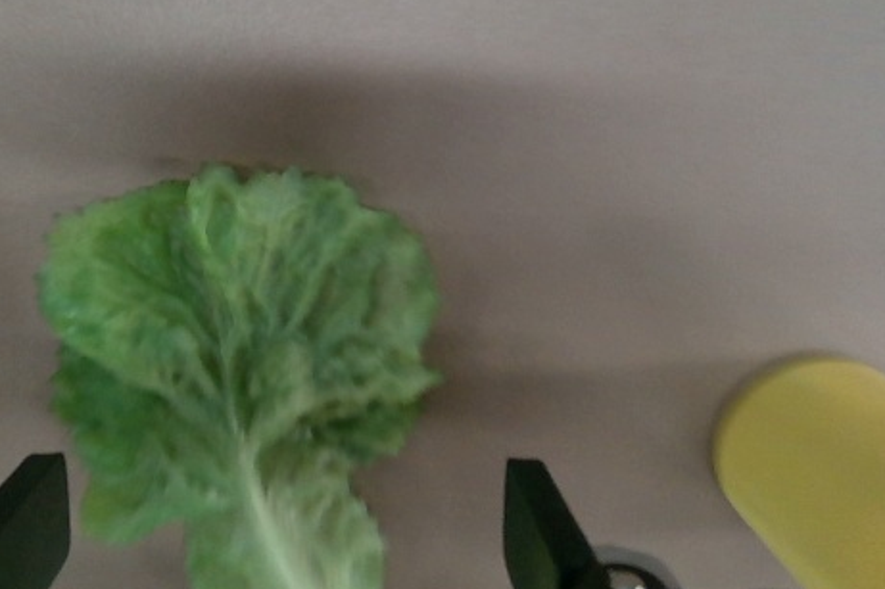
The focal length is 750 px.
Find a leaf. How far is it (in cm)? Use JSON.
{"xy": [237, 329], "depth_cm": 21.3}
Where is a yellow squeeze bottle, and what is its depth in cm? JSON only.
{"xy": [837, 497], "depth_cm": 19.1}
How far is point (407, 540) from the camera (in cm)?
24.9
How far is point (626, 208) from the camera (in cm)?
22.2
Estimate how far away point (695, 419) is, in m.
0.24
